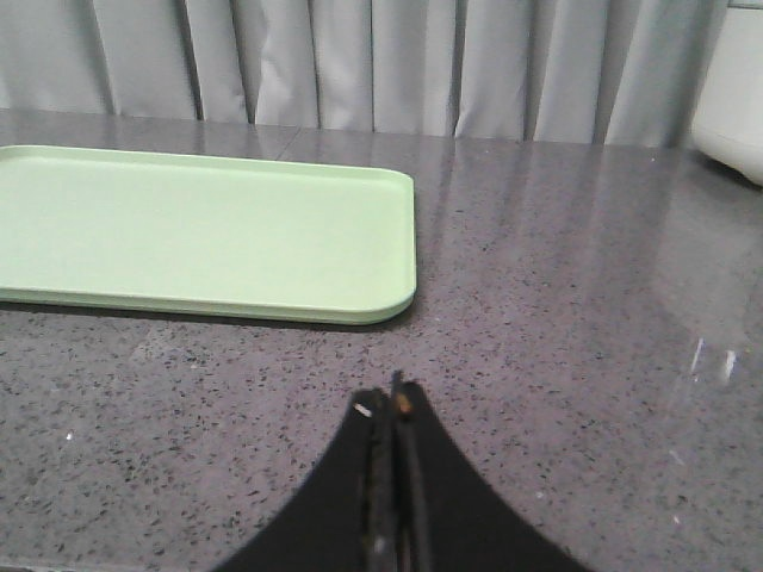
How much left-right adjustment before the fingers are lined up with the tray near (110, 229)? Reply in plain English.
I need to move sideways to line up with the tray near (110, 229), and the move is 18.5 centimetres left.
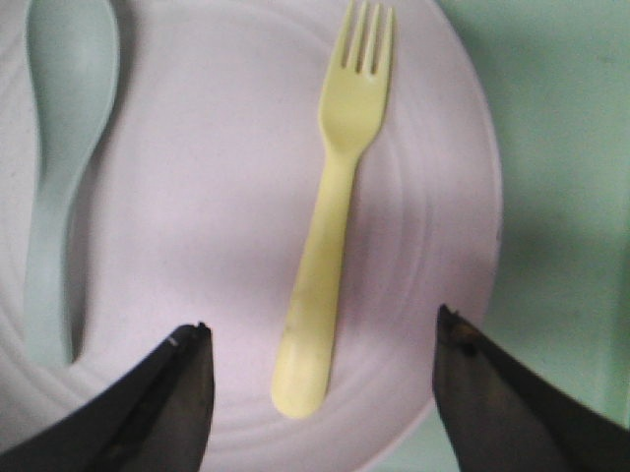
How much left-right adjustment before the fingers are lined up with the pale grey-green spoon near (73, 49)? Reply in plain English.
I need to move sideways to line up with the pale grey-green spoon near (73, 49), and the move is 10.1 centimetres left.
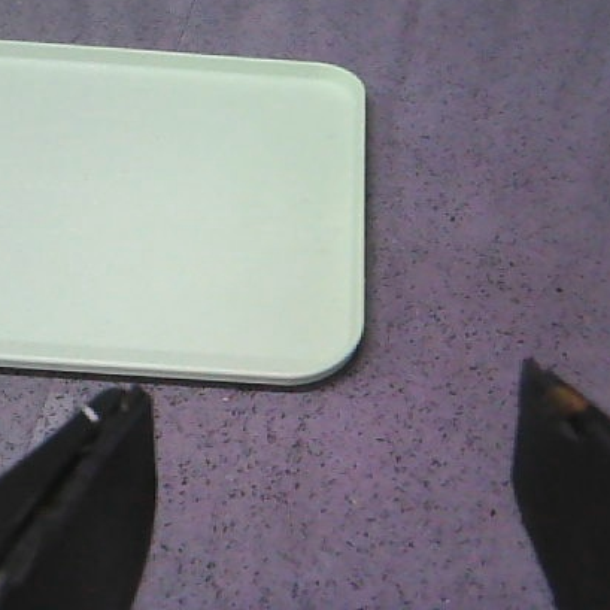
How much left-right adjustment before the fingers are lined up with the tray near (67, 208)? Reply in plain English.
I need to move sideways to line up with the tray near (67, 208), and the move is 13.8 centimetres left.
